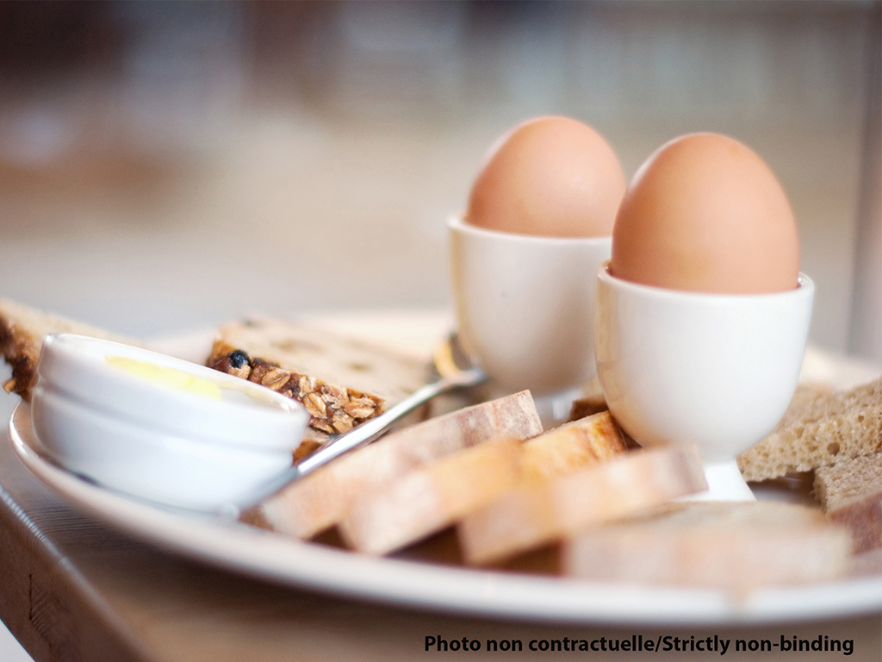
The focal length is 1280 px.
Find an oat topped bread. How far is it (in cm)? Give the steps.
Pixel: (319, 370)
Edges: (214, 343), (415, 390)
Size in pixels = sqrt((415 - 214)^2 + (390 - 343)^2) = 206 px
Physical size ≈ 6.3 cm
Distance from the camera = focal length * physical size / size in pixels = 1280 * 6.3 / 206 = 39.1 cm
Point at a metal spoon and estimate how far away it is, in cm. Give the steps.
Pixel: (375, 427)
Edges: (224, 512), (470, 361)
Size in pixels = sqrt((470 - 224)^2 + (512 - 361)^2) = 289 px
Physical size ≈ 8.5 cm
Distance from the camera = focal length * physical size / size in pixels = 1280 * 8.5 / 289 = 37.6 cm
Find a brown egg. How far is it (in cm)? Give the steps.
Pixel: (705, 221)
Edges: (619, 208), (798, 237)
Size in pixels = sqrt((798 - 619)^2 + (237 - 208)^2) = 181 px
Physical size ≈ 4.5 cm
Distance from the camera = focal length * physical size / size in pixels = 1280 * 4.5 / 181 = 31.8 cm
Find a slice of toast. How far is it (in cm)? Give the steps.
Pixel: (472, 484)
Edges: (342, 534), (618, 428)
Size in pixels = sqrt((618 - 342)^2 + (534 - 428)^2) = 296 px
Physical size ≈ 6.6 cm
Distance from the camera = focal length * physical size / size in pixels = 1280 * 6.6 / 296 = 28.5 cm
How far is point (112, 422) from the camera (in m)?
0.29
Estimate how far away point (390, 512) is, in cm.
27.9
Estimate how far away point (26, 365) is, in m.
0.37
